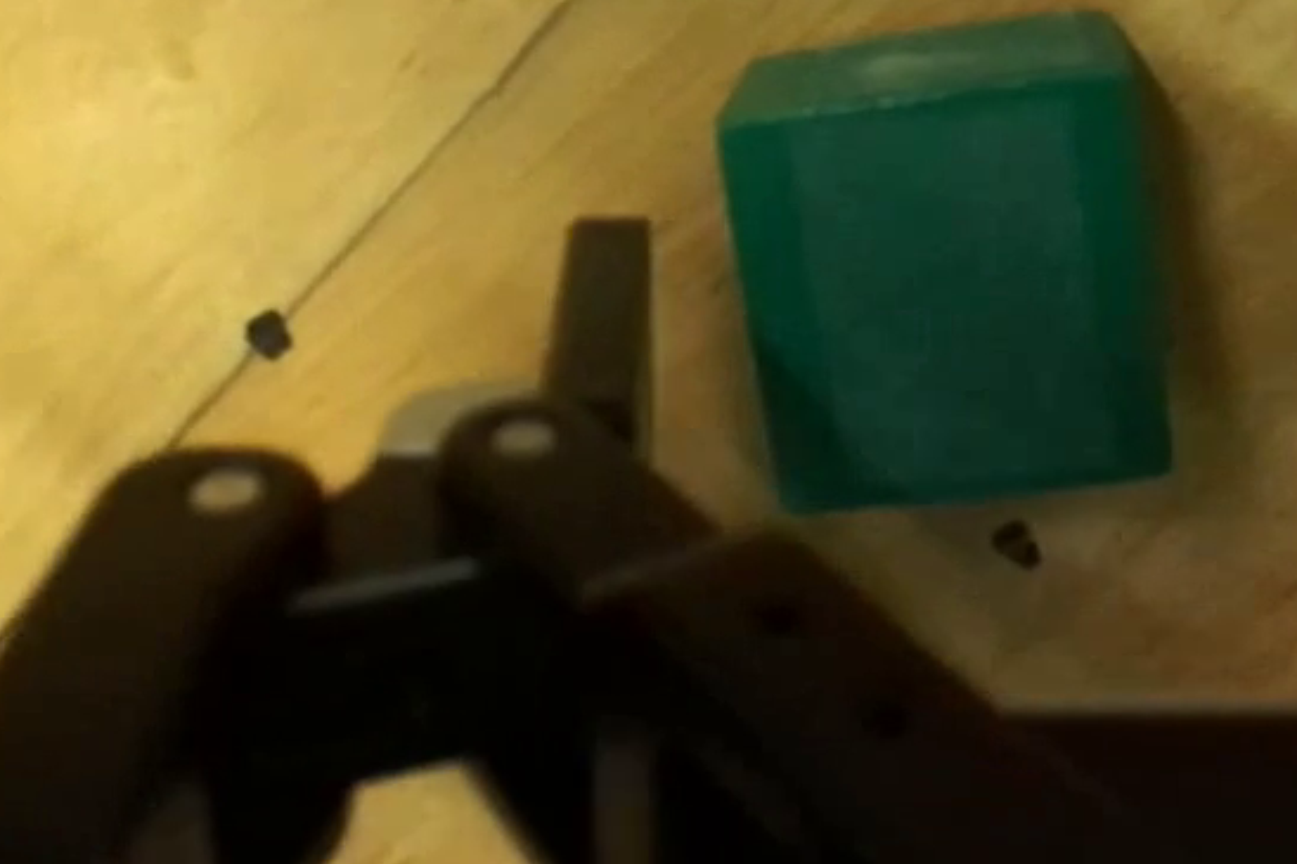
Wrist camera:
<question>How wide is the green cube at 959,278, for grasping purposes? Reply in plain English.</question>
<answer>The green cube at 959,278 measures 3.6 centimeters across.</answer>
<question>i need the depth for the green cube at 959,278
Reply in plain English.</question>
<answer>The image puts the green cube at 959,278 at a depth of 14.6 centimeters.</answer>
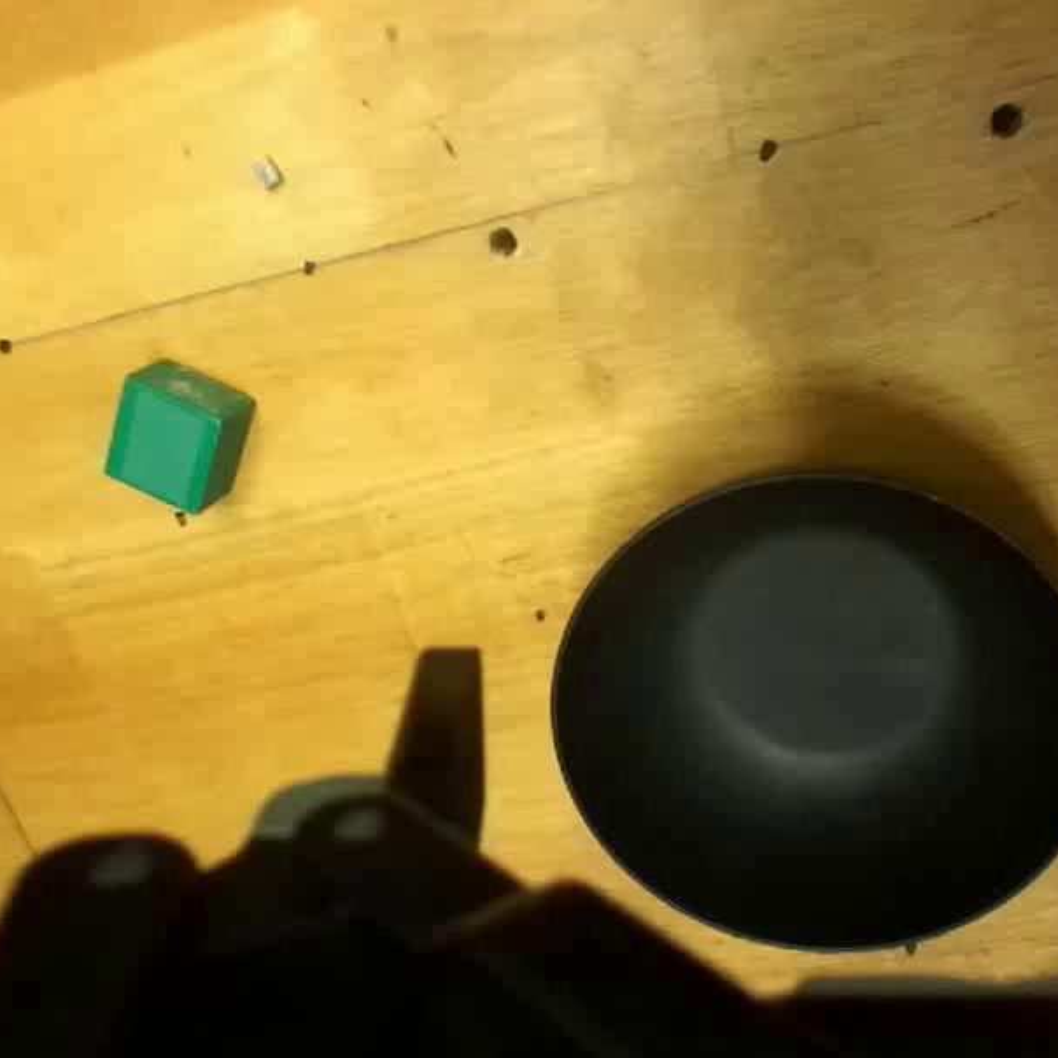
<question>How wide is the cube at 176,440, for grasping purposes? Reply in plain English.</question>
<answer>The cube at 176,440 measures 4.3 centimeters across.</answer>
<question>i need the depth for the bowl at 829,633
Reply in plain English.</question>
<answer>The image puts the bowl at 829,633 at a depth of 43.5 centimeters.</answer>
